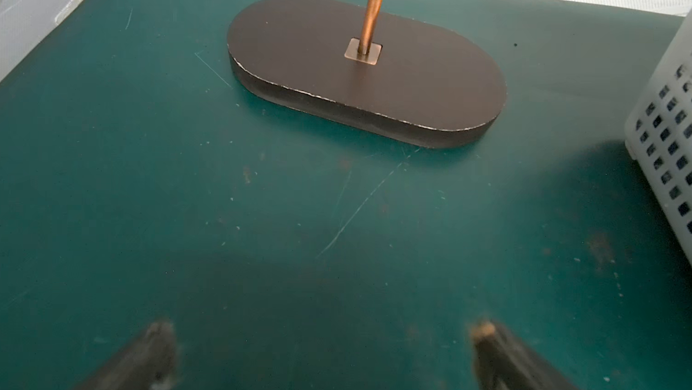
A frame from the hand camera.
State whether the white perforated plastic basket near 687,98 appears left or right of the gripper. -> Right.
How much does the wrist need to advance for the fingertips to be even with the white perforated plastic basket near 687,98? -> 0.109 m.
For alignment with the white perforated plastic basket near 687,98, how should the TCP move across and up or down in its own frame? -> Right 0.204 m / up 0.041 m.
